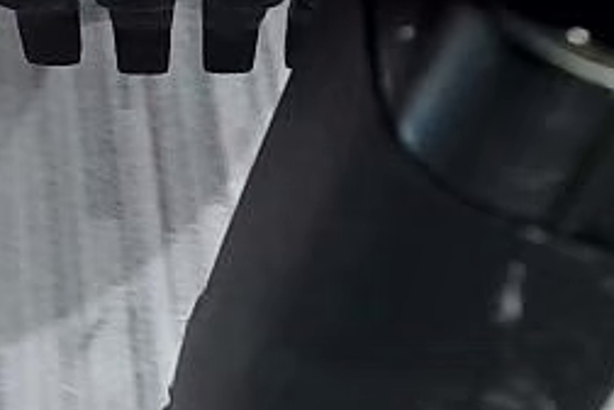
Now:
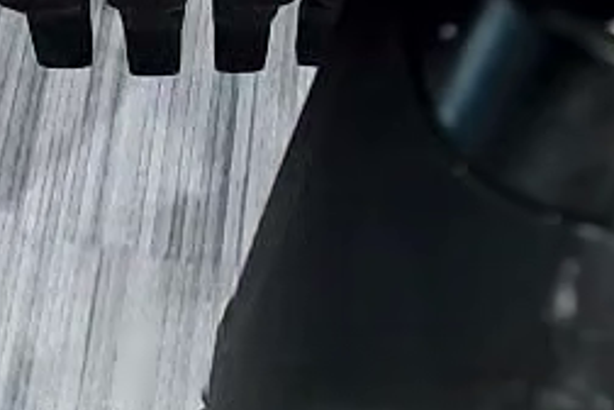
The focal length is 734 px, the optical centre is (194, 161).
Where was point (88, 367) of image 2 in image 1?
hidden
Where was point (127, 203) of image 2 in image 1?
hidden
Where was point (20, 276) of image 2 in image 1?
hidden
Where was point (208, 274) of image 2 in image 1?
hidden
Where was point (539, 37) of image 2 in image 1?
on the gripper
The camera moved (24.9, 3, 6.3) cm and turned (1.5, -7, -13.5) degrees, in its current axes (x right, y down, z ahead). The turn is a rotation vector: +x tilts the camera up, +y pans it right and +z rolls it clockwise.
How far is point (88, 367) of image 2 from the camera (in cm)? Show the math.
Match in image 1: hidden, so can't triangulate
Depth by eye ≈ 59.3 cm
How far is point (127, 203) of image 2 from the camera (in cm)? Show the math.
Match in image 1: hidden, so can't triangulate
Depth by eye ≈ 63.7 cm
